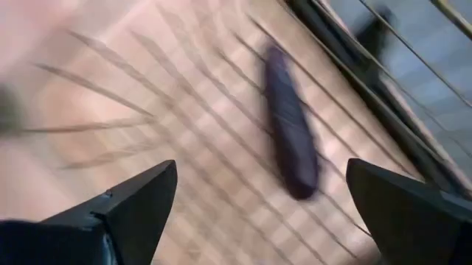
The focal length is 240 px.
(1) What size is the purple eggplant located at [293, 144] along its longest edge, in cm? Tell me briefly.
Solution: It's 15.4 cm long.
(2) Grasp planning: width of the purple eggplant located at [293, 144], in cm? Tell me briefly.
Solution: It measures about 3.2 cm.
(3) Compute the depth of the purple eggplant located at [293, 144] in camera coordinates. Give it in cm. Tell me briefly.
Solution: Somewhere near 21.3 cm.
